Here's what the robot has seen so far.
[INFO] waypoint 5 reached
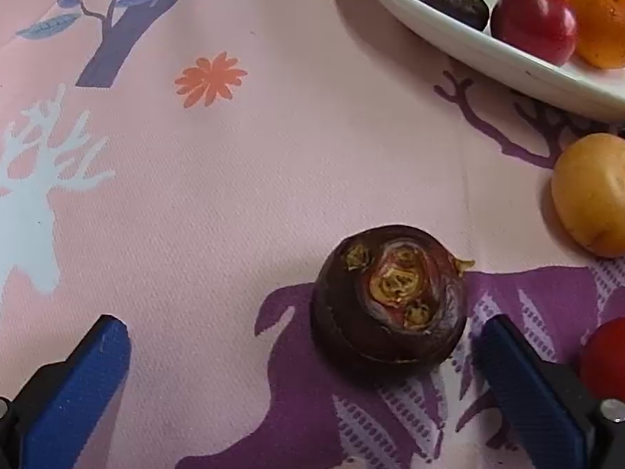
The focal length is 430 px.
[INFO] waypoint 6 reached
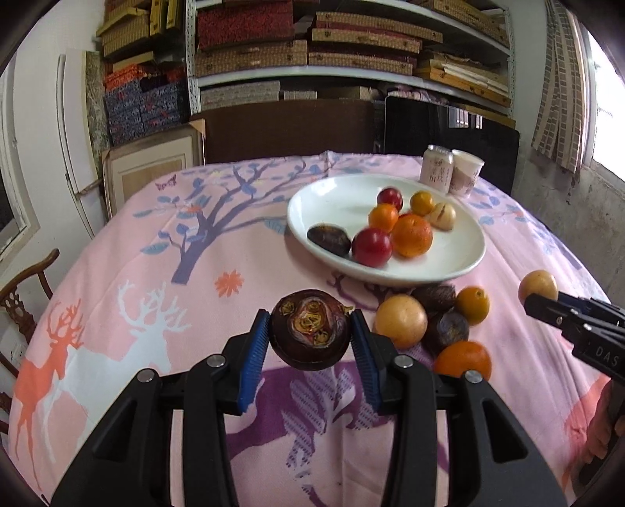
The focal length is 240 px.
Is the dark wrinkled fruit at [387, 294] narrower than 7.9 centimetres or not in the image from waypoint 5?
yes
